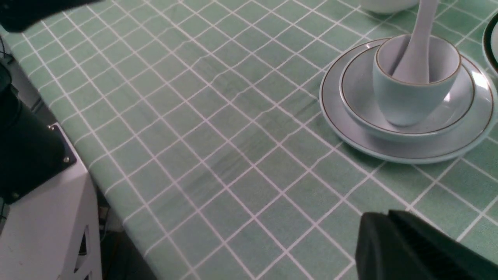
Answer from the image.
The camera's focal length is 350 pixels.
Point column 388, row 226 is 24 centimeters above the tabletop.
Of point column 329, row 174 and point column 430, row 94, point column 329, row 174 is lower.
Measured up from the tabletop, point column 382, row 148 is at 2 centimeters.
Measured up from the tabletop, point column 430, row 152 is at 2 centimeters.
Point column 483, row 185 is 0 centimeters above the tabletop.
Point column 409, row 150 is 2 centimeters above the tabletop.
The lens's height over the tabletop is 34 centimeters.
